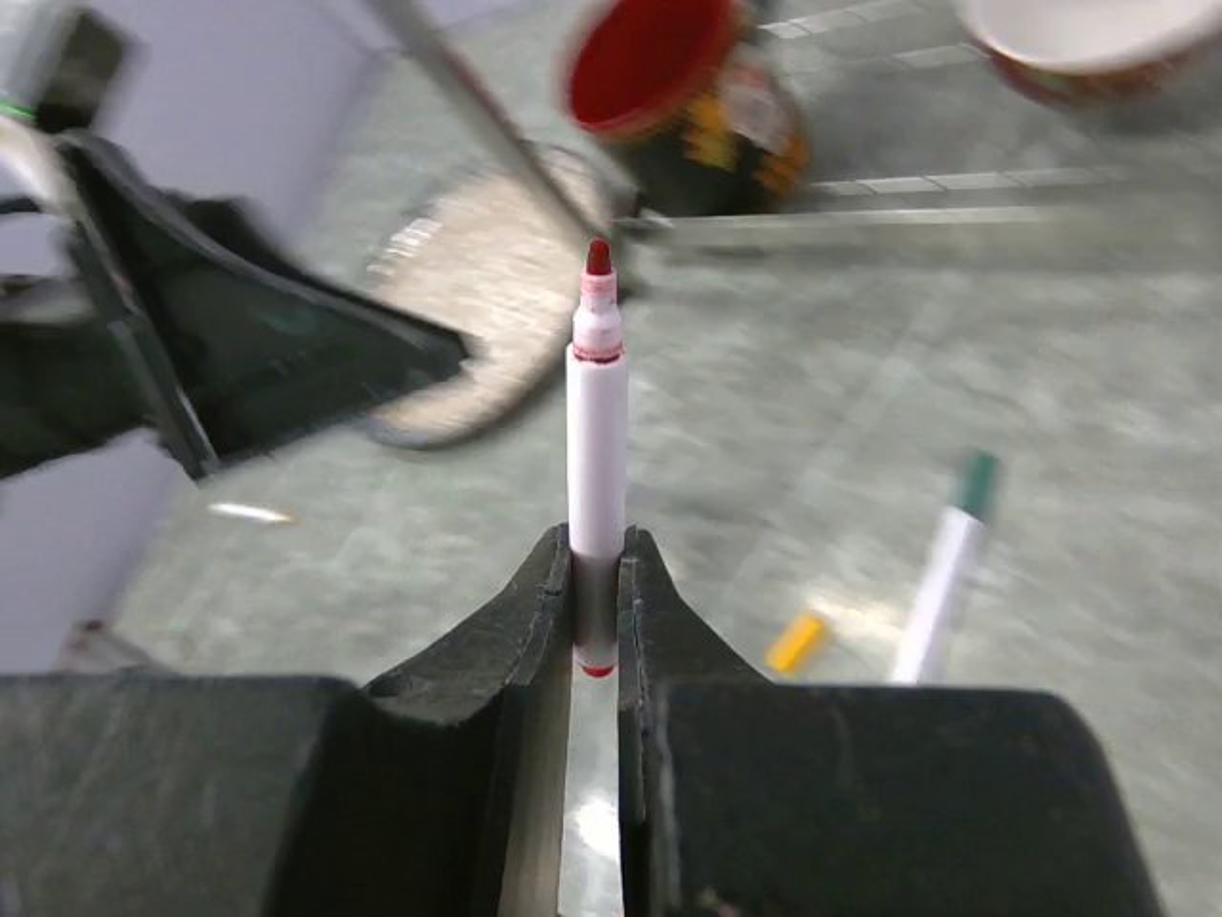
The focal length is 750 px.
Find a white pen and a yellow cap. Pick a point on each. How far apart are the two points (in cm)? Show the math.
White pen: pixel (596, 363), depth ≈ 10.8 cm
Yellow cap: pixel (808, 631), depth ≈ 35.1 cm
Gap in the image plane ≈ 13.1 cm
Depth gap = 35.1 − 10.8 = 24.3 cm
Distance = √(gap in the image plane² + depth gap²) = √(13.1² + 24.3²) = 27.6 cm
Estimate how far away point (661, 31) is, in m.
0.425
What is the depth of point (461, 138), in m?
0.716
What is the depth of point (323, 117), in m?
0.882
